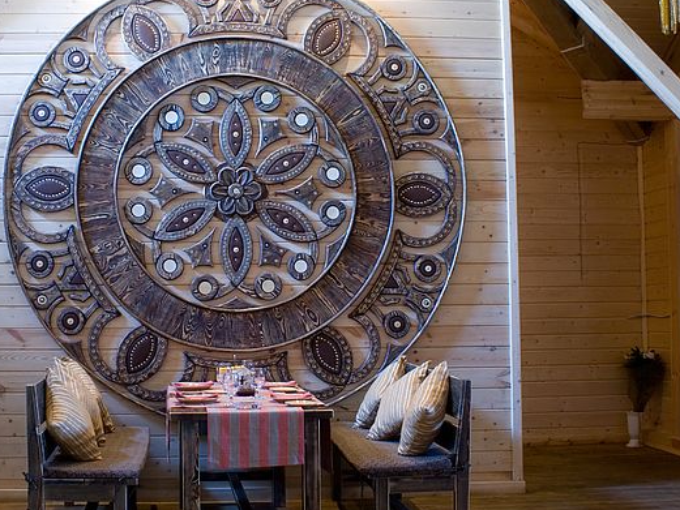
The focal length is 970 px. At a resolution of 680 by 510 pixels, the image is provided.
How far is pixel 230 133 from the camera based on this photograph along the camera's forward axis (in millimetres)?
5594

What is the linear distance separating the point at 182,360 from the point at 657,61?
3239 mm

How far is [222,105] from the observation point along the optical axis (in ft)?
18.5

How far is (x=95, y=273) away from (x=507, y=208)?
2465 millimetres

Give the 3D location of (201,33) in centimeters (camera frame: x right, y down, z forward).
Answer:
(-81, -131, 561)

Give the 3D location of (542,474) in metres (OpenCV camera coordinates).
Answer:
(1.32, 1.44, 6.53)

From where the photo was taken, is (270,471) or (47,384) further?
(270,471)

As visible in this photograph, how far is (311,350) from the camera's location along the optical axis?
221 inches

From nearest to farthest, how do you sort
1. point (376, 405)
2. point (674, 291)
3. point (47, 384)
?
point (47, 384), point (376, 405), point (674, 291)

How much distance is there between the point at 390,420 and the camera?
4.95 meters

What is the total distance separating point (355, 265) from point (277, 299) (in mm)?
501

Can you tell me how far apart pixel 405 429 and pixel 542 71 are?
4.46 metres

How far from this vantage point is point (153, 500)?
5.49 m

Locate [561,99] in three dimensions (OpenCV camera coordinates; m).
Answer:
(1.82, -1.28, 8.14)

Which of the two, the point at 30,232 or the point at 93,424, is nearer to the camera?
the point at 93,424

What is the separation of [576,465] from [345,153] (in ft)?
9.48

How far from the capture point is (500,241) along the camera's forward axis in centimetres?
588

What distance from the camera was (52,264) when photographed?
5.43 meters

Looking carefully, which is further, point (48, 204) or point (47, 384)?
point (48, 204)

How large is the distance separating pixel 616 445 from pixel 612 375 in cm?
57

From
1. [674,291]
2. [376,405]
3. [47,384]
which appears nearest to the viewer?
[47,384]

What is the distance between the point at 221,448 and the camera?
4186mm

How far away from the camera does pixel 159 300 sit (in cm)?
550
